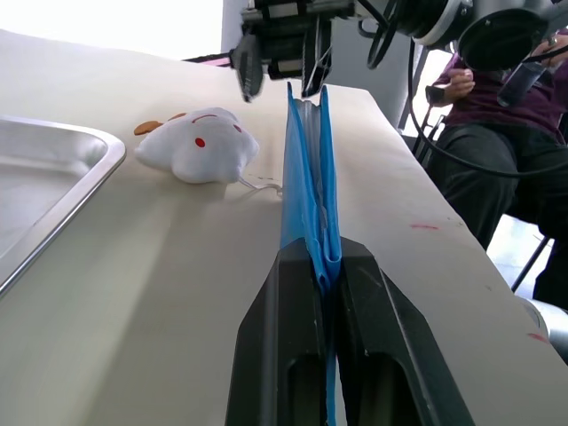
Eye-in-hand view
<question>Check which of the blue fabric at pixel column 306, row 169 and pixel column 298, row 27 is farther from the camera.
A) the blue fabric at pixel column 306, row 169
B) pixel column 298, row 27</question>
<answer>B) pixel column 298, row 27</answer>
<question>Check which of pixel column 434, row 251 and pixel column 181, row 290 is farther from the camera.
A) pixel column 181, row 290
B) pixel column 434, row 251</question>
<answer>B) pixel column 434, row 251</answer>
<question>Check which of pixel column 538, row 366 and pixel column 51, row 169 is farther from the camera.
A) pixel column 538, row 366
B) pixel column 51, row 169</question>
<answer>B) pixel column 51, row 169</answer>
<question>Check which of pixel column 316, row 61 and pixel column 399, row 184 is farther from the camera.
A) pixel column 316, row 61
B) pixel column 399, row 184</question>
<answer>B) pixel column 399, row 184</answer>
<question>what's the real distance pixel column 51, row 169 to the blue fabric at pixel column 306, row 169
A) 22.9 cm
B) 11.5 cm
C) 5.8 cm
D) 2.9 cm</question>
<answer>A) 22.9 cm</answer>
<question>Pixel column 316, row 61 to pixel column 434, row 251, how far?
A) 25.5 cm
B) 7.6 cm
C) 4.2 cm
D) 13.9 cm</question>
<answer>D) 13.9 cm</answer>
